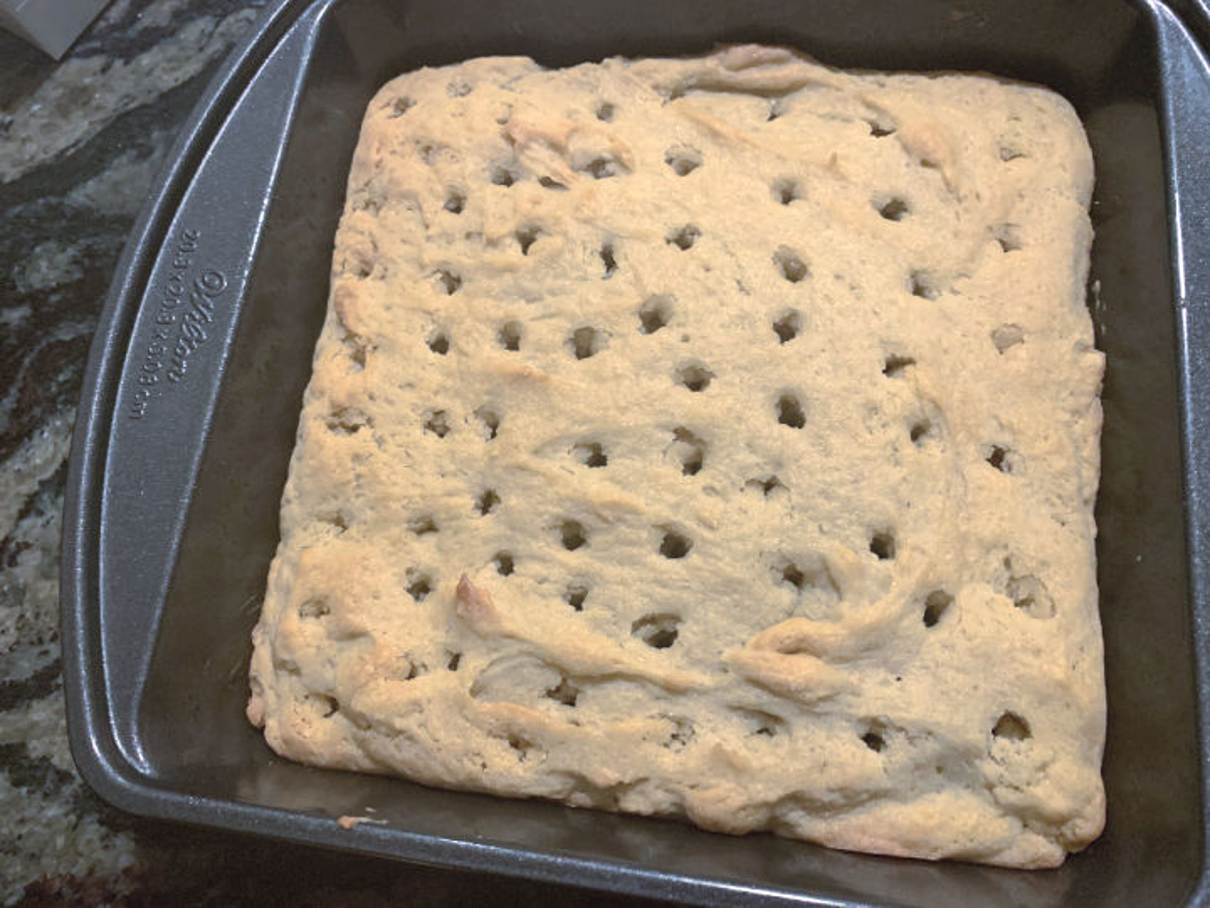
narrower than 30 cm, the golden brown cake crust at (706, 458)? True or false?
True.
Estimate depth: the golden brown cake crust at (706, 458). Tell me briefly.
The golden brown cake crust at (706, 458) appears at a camera distance of 33.2 cm.
